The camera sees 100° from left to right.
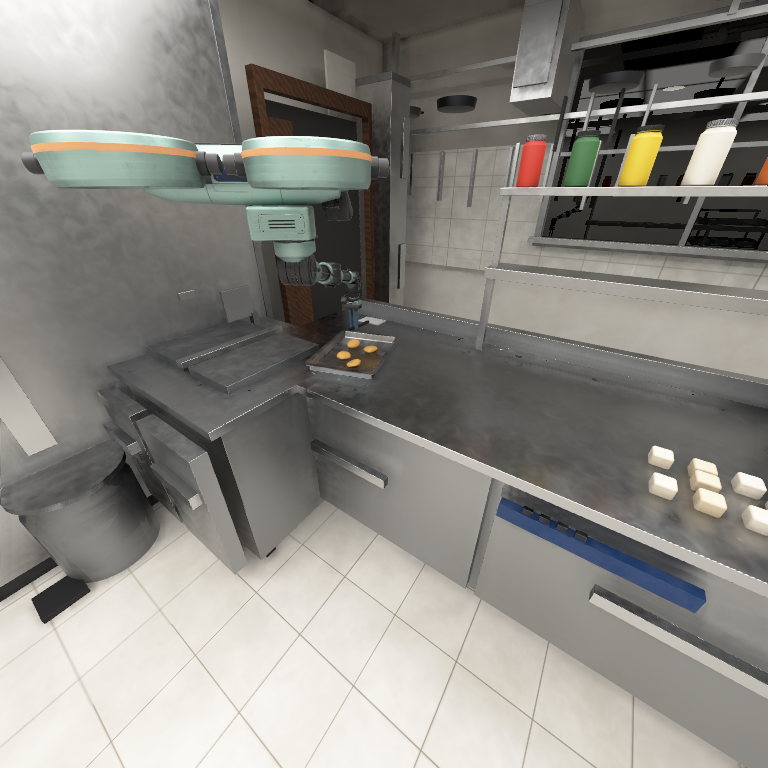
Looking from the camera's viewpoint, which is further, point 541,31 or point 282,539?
point 541,31

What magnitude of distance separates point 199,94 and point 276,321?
45.97 inches

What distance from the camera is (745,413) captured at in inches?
49.57

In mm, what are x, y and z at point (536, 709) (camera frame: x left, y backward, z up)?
(-568, -1203, -1213)

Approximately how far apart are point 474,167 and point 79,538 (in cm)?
374.2

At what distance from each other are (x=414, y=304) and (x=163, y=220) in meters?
3.217

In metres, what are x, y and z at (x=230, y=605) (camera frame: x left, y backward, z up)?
(0.715, -1.504, -1.032)

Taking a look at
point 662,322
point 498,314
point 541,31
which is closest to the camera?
point 541,31

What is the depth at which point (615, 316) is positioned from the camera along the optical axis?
318.6 cm

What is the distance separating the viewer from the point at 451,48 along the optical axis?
3.043 metres

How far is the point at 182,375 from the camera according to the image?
1.512m

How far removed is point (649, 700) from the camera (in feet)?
3.698

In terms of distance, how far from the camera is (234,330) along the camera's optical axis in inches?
74.87

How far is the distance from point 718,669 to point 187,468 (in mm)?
1721

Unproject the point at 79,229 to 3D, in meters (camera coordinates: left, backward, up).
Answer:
(1.293, -1.370, 0.656)

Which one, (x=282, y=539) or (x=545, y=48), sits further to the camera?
(x=545, y=48)

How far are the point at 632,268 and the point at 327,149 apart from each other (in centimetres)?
335.1

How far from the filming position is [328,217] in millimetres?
956

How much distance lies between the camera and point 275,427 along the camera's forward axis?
1.450 meters

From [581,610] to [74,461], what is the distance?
2.250 meters

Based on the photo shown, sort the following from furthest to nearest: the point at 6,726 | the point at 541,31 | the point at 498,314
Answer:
the point at 498,314, the point at 541,31, the point at 6,726

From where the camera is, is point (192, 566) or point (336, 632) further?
point (192, 566)

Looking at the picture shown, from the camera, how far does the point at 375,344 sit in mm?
1822
